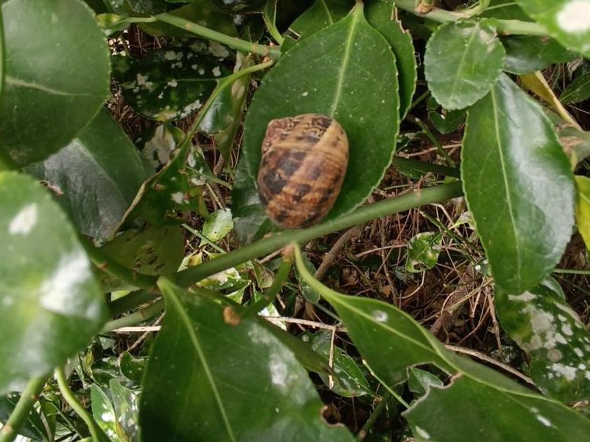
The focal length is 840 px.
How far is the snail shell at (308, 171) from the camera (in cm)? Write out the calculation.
Endpoints: (302, 114), (302, 228)
Real size ≈ 2.7 cm
Size in the image = 228 - 114 = 114 px
Distance = focal length * real size / size in the image = 840 * 2.7 / 114 = 19.9 cm
